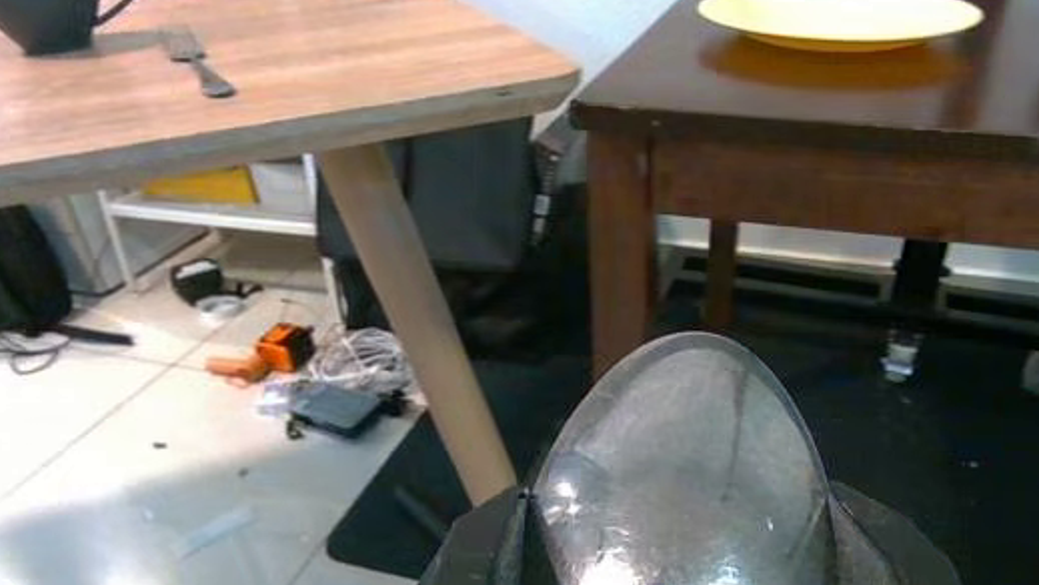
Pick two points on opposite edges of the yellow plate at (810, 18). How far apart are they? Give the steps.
Real span ~ 19.7 cm
Edge pixels: (707, 18), (981, 18)
Span in the image = 981 - 707 = 274 px
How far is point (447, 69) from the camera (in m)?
0.503
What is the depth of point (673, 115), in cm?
48.1
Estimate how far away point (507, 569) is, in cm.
9.3
